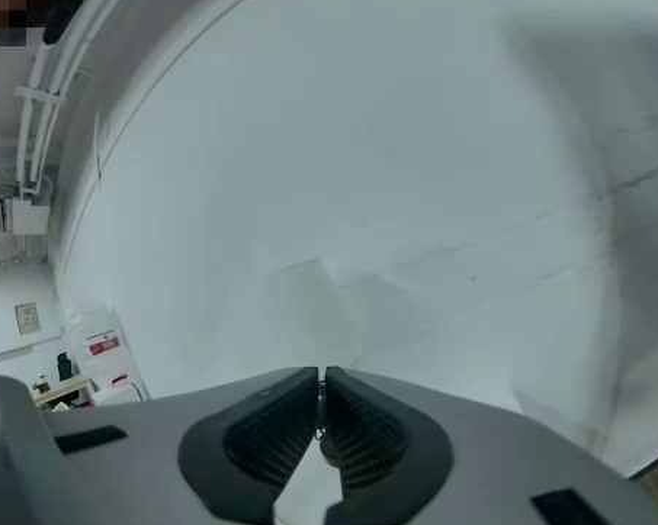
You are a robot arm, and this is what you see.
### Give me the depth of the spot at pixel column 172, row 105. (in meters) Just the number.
0.631

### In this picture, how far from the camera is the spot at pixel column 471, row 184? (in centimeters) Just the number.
34.1

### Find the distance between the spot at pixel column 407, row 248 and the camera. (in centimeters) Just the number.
39.5

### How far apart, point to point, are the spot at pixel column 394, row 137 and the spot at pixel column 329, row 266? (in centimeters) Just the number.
29.2

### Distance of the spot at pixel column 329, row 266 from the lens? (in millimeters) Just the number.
455

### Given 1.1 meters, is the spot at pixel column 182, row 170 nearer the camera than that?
Yes

